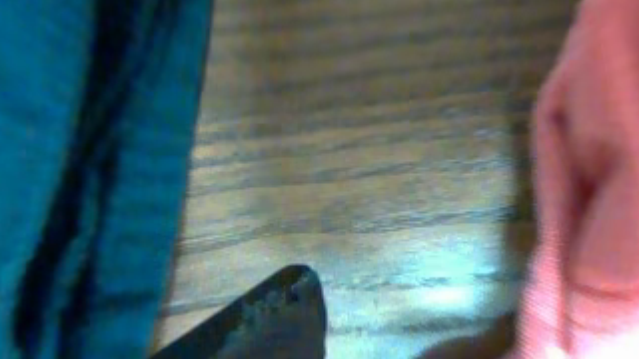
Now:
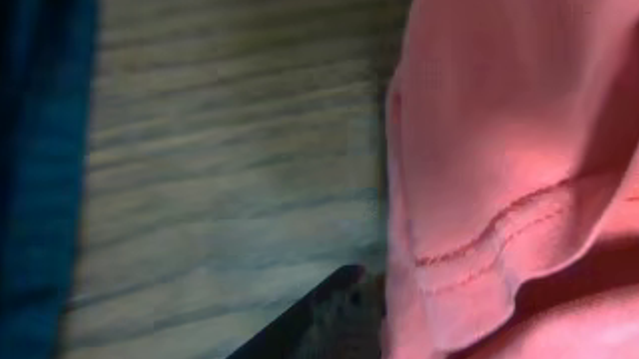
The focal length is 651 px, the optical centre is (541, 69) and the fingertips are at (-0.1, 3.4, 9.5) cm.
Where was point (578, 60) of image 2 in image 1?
out of view
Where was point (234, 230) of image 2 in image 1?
[343, 243]
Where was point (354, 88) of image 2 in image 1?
[487, 96]
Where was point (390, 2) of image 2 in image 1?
[533, 1]
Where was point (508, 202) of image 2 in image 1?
out of view
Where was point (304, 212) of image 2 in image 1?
[421, 230]
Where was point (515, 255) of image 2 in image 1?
out of view
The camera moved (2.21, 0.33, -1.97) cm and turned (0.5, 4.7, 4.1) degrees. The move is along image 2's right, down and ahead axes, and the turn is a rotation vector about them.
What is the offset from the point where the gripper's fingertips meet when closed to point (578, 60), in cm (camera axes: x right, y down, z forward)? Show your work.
Same point in image 1: out of view, so can't triangulate
Depth by eye ≈ 13.9 cm
Right of the camera = (x − centre x) × depth / focal length = (578 − 541) × 13.9 / 651 = 0.8 cm
Down from the camera = (y − centre y) × depth / focal length = (60 − 69) × 13.9 / 651 = -0.2 cm
From the fingertips = (right, down, depth) − fingertips = (0.8, -0.2, 13.9) − (-0.1, 3.4, 9.5) = (0.9, -3.6, 4.4) cm
Would closing now pinch that exact spot? no
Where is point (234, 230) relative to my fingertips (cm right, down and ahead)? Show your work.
Same point in image 1: (343, 243)
Lens distortion: small
With the camera's turn undone = (343, 243) rotated by (-0.5, -4.7, -4.1) degrees = (296, 270)
Parallax in x = 296 − 234 = 62 px
Pixels from centre = 296 − 541 = -245 px
Depth = (focal length × move right − pixels from centre × move ahead) / parallax = (651 × 2.21 − (-245) × (-1.97)) / 62 = (1438.71 − 482.65) / 62 = 956.06 / 62 = 15.4 cm
Right of the camera = (x − centre x) × depth / focal length = (234 − 541) × 15.4 / 651 = -7.3 cm
Down from the camera = (y − centre y) × depth / focal length = (230 − 69) × 15.4 / 651 = 3.8 cm
From the fingertips = (right, down, depth) − fingertips = (-7.3, 3.8, 15.4) − (-0.1, 3.4, 9.5) = (-7.2, 0.4, 5.9) cm
Would closing now pinch that exact spot? no
